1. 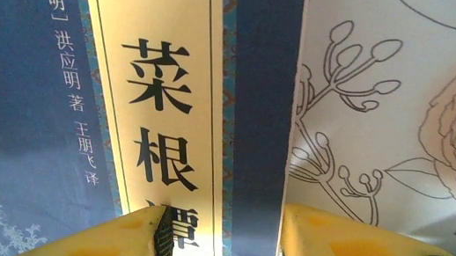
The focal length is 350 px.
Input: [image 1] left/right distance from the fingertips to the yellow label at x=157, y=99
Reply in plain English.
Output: The off-center distance of the yellow label at x=157, y=99 from the gripper centerline is 1.5 centimeters left.
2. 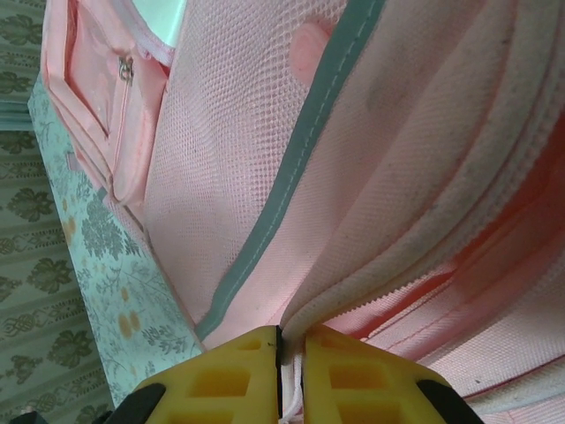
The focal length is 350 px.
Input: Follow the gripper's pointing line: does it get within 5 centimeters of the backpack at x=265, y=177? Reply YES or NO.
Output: YES
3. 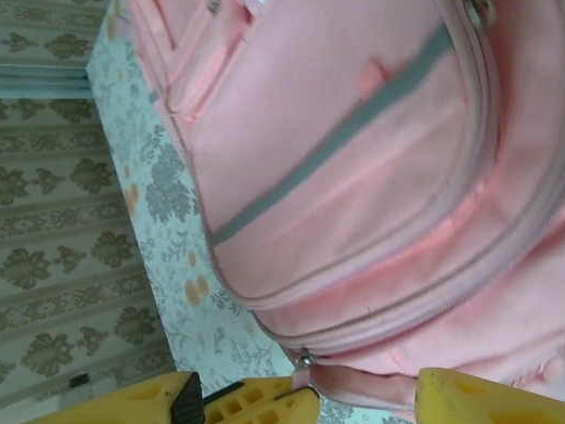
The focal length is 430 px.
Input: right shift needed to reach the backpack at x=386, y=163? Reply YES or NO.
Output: YES
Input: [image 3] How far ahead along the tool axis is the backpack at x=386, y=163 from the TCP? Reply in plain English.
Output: The backpack at x=386, y=163 lies ahead of the gripper tips, along the gripper axis, by 10.6 centimeters.
